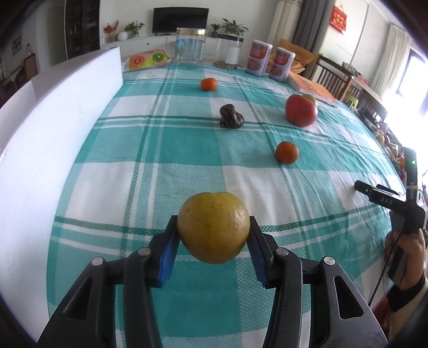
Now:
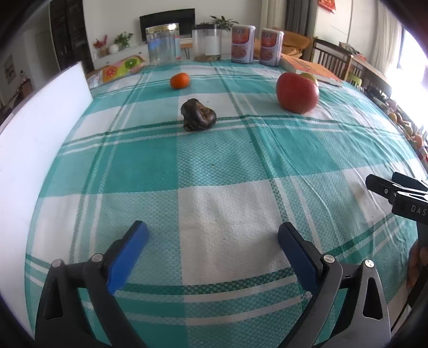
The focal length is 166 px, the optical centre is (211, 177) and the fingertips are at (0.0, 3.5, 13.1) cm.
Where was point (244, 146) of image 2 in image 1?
[263, 144]
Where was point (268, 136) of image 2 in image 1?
[278, 140]
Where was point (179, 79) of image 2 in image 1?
[209, 84]
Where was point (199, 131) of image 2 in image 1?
[232, 129]
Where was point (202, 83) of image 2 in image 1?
[226, 89]
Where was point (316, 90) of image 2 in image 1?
[315, 111]
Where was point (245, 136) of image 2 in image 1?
[263, 138]
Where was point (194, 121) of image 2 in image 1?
[231, 121]
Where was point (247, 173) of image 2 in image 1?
[266, 162]
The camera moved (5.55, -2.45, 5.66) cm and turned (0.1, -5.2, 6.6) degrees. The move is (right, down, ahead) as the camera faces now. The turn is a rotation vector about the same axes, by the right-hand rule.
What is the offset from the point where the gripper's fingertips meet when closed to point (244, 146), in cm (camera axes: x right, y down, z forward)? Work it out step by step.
Same point in image 1: (263, 144)
Lens distortion: small
With the camera's turn undone = (263, 144) rotated by (-0.1, 5.2, -6.6) degrees = (276, 136)
Disparity in x = 276 − 244 = 32 px
Pixels from centre = 276 − 211 = 65 px
Depth = (focal length × move right − pixels from centre × move ahead) ÷ disparity = (166 × 5.55 − 65 × 5.66) ÷ 32 = (921.3 − 367.9) ÷ 32 = 553.4 ÷ 32 = 17.3 cm
Right of the camera = (x − centre x) × depth ÷ focal length = (244 − 211) × 17.3 ÷ 166 = 3.4 cm
Down from the camera = (y − centre y) × depth ÷ focal length = (146 − 177) × 17.3 ÷ 166 = -3.2 cm
From the fingertips = (right, down, depth) − fingertips = (3.4, -3.2, 17.3) − (0.0, 3.5, 13.1) = (3.4, -6.7, 4.2) cm
Between the fingers? no
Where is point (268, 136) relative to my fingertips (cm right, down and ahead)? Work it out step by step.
Same point in image 1: (278, 140)
Lens distortion: too large to triangulate
Estimated depth ≈ 17.5 cm
Right of the camera ≈ 6.4 cm
Down from the camera ≈ -4.6 cm
From the fingertips = (right, down, depth) − fingertips = (6.4, -4.6, 17.5) − (0.0, 3.5, 13.1) = (6.4, -8.1, 4.4) cm
Between the fingers? no
